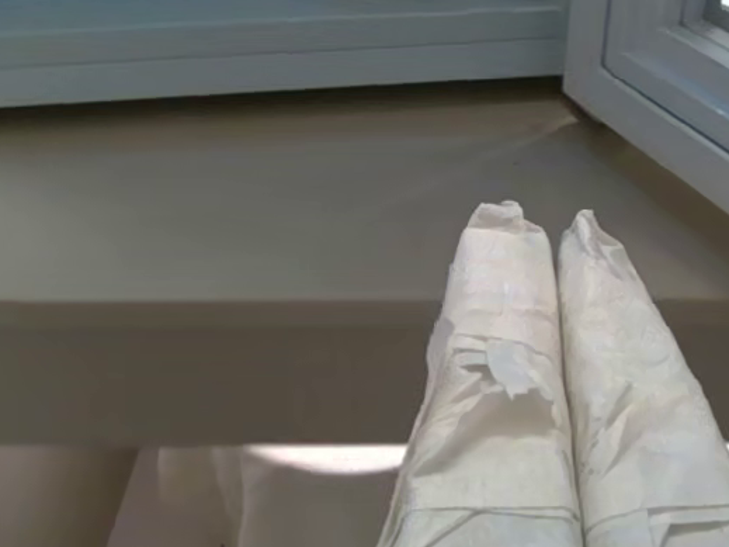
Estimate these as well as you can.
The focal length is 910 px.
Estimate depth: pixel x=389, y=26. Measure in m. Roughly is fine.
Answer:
0.47
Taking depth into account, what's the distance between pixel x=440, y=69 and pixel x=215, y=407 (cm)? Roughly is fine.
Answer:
21
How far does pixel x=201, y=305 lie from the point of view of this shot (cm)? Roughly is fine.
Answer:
39
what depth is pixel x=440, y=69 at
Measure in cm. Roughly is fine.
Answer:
48
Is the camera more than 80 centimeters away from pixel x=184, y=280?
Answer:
no
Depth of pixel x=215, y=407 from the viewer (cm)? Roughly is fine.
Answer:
43
